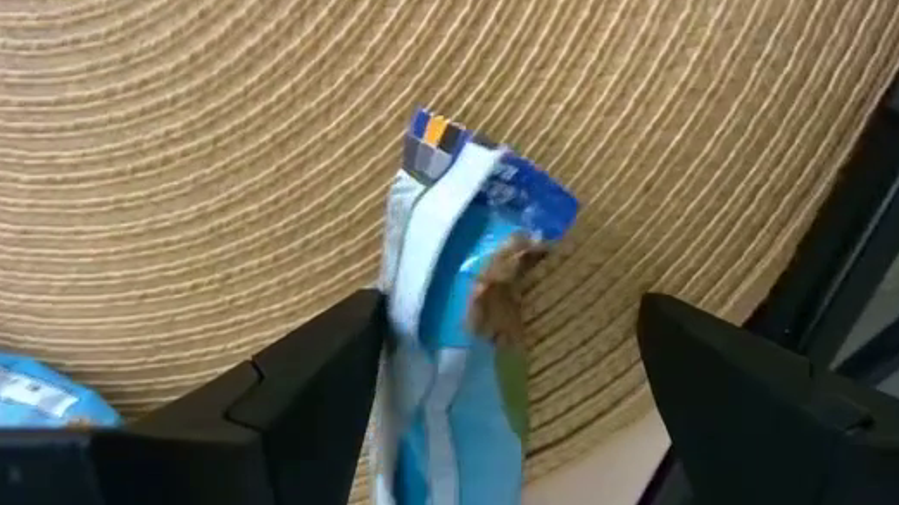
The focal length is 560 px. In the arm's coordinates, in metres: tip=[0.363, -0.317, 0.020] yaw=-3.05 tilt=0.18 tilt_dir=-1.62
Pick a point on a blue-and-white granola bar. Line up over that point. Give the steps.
Blue-and-white granola bar: at (463, 278)
Spot straight below the gripper: (522, 321)
Error right in the picture ≈ -0.012 m
Error up in the picture ≈ 0.012 m
Picture right, in the arm's axes = (cos(yaw), sin(yaw)) = (cos(-3.05), sin(-3.05)) = (-0.996, -0.091)
Picture up, in the arm's axes = (-sin(yaw), cos(yaw)) = (0.091, -0.996)
Move = error right · picture right + error up · picture up = -0.012 · (-0.996, -0.091) + 0.012 · (0.091, -0.996) = (0.013, -0.011) m
Target = tip + move = (0.363, -0.317) + (0.013, -0.011) = (0.376, -0.328) m
Length of the move = √(0.013² + (-0.011)²) = 0.017 m
Lined up before the move (within 0.02 m)? 0.017 < 0.02, so yes
